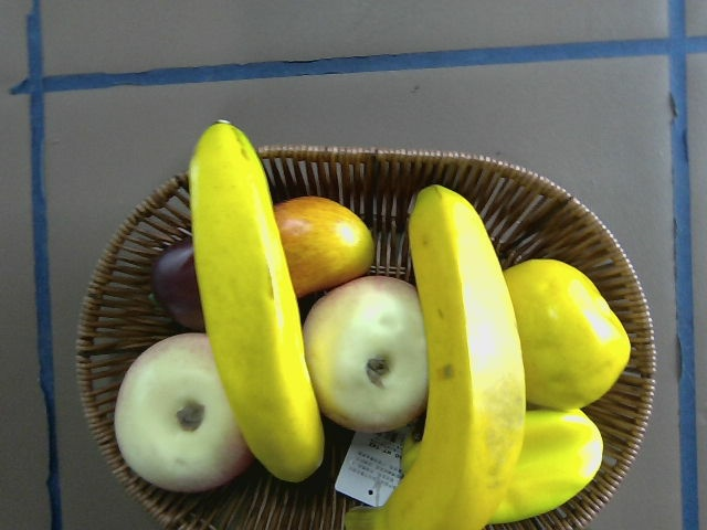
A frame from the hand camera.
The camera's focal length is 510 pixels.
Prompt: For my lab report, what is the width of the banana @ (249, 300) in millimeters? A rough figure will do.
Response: 40 millimetres

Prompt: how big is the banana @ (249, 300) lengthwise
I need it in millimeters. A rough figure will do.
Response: 174 millimetres

